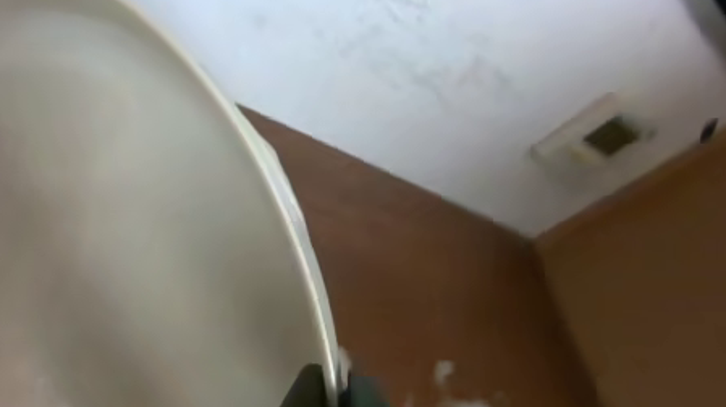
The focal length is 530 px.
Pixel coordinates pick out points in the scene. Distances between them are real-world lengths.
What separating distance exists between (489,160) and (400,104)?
7.24 inches

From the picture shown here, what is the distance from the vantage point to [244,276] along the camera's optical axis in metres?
0.104

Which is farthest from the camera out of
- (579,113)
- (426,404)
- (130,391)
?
(579,113)

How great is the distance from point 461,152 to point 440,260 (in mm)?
147

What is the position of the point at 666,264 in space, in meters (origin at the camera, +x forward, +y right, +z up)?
(0.781, 0.439, -0.088)

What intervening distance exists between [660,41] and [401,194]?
0.349 meters

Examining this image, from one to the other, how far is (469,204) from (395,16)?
371mm

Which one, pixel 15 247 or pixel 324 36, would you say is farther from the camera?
pixel 324 36

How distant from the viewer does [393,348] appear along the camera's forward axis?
1.710 ft

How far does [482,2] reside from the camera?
1.715ft

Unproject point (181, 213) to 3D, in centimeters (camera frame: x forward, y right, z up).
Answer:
(10.8, -3.8, -0.2)

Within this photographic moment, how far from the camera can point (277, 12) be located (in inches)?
19.00

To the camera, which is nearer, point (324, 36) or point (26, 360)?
point (26, 360)

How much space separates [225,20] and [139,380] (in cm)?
42.0

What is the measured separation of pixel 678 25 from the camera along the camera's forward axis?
601 mm

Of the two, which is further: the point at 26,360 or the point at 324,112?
the point at 324,112

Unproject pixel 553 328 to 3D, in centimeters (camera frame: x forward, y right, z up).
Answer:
(80.0, 28.4, -18.7)

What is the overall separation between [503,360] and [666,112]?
39.6cm

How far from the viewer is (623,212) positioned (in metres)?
0.847

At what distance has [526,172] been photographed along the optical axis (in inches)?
30.29

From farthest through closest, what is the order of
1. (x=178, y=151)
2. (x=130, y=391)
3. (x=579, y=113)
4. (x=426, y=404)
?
(x=579, y=113) → (x=426, y=404) → (x=130, y=391) → (x=178, y=151)

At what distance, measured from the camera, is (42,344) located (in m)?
0.128

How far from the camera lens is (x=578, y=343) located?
82.4cm
